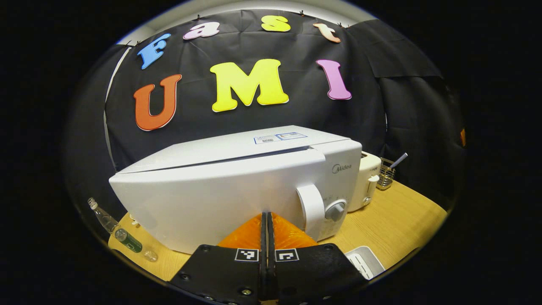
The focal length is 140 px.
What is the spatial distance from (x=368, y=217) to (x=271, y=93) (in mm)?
649

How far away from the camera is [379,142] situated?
651 millimetres

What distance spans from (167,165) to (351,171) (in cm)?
24.5

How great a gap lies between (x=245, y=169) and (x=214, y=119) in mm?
503

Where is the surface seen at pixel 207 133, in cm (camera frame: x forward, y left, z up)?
(53.8, 27.3, 10.4)

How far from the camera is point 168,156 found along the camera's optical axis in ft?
0.635

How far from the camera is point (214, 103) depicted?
51.9 centimetres

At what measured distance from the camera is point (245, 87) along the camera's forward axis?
1.750 feet

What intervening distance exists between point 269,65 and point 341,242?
79.9 cm

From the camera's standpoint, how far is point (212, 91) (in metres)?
0.504

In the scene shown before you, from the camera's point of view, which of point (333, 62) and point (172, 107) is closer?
point (172, 107)

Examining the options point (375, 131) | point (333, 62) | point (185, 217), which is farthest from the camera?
point (375, 131)

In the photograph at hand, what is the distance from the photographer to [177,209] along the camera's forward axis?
0.121m

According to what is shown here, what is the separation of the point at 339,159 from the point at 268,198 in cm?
9.6

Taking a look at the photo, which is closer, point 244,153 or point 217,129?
point 244,153

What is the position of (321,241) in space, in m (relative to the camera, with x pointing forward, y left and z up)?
(0.231, -0.117, -0.223)

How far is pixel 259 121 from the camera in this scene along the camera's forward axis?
580 millimetres

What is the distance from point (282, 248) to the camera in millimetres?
74

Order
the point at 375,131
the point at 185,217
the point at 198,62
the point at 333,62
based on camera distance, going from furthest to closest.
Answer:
the point at 375,131
the point at 333,62
the point at 198,62
the point at 185,217

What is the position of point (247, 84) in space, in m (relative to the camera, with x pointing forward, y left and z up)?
(0.532, 0.100, 0.364)

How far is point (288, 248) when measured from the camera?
74 mm

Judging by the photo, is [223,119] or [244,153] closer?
[244,153]

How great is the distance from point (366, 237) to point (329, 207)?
194 millimetres
